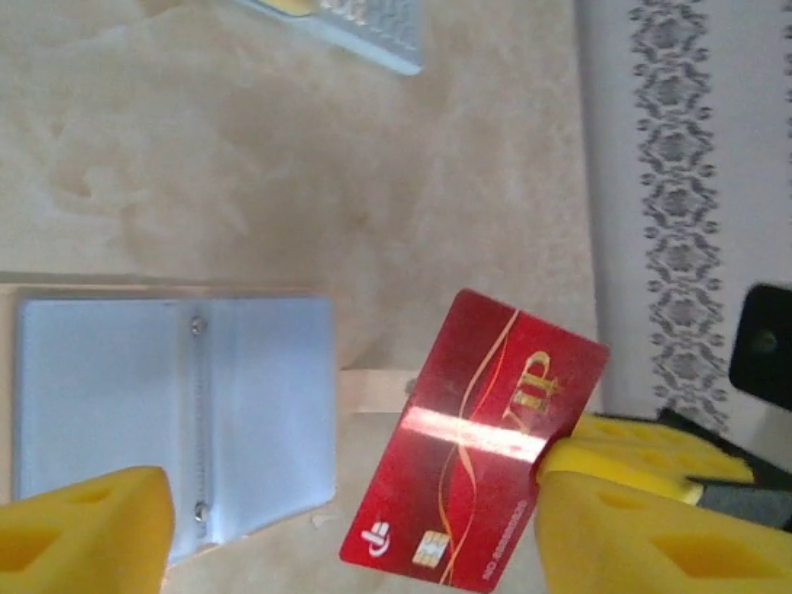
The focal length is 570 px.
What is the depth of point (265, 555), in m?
0.248
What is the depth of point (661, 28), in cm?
59.9
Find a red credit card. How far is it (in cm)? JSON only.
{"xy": [506, 382], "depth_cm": 15.9}
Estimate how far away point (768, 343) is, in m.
0.201
